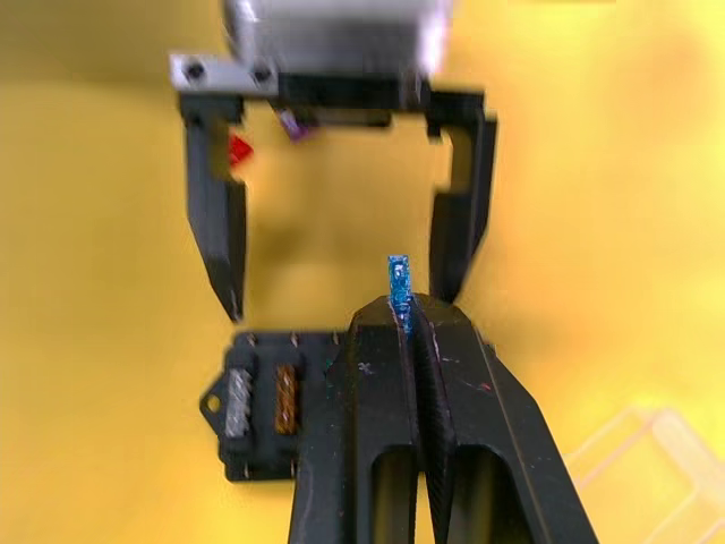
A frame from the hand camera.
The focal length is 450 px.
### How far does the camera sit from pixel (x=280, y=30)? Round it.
Its depth is about 0.10 m.

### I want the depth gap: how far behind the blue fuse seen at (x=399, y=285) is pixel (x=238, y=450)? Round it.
By about 0.04 m.

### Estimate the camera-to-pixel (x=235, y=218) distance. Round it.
It's roughly 0.15 m from the lens.

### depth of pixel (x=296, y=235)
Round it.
About 0.19 m.

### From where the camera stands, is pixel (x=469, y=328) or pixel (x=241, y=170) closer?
Pixel (x=469, y=328), I think.

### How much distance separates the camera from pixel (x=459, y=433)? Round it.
It's roughly 0.06 m from the lens.

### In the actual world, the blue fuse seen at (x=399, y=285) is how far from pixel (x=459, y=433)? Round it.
About 0.04 m.

